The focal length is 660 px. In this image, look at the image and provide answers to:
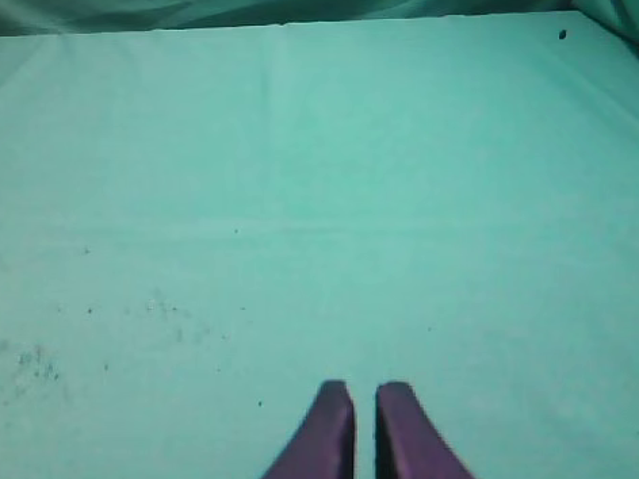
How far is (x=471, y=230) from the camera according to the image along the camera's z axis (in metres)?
0.385

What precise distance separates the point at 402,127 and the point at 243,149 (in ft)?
0.387

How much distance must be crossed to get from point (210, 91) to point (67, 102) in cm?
11.7

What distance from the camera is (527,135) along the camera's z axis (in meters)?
0.463

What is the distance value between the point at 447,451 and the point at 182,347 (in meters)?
0.259

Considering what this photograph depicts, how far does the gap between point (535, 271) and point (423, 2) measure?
41.4cm

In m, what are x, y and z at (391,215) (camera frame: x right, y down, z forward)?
(0.044, -0.015, 0.404)

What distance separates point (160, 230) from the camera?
0.412 meters

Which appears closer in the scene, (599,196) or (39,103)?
(599,196)

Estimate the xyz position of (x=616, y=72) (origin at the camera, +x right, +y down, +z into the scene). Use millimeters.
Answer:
(243, -137, 530)

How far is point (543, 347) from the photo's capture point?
311mm

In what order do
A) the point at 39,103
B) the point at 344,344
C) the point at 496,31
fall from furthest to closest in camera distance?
the point at 496,31, the point at 39,103, the point at 344,344

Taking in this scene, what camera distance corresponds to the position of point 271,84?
1.851 feet

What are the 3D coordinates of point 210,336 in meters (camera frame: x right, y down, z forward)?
(-0.054, 0.048, 0.338)

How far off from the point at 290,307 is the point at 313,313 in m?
0.013

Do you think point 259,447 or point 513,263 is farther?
point 513,263

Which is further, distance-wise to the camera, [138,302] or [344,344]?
[138,302]

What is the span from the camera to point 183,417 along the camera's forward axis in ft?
0.985

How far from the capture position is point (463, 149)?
45.7 cm

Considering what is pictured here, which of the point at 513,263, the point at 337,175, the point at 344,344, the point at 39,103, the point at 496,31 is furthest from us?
the point at 496,31

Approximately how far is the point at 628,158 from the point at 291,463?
0.408 meters

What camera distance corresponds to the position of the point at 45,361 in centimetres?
33.4

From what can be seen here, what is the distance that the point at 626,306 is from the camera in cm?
32.5
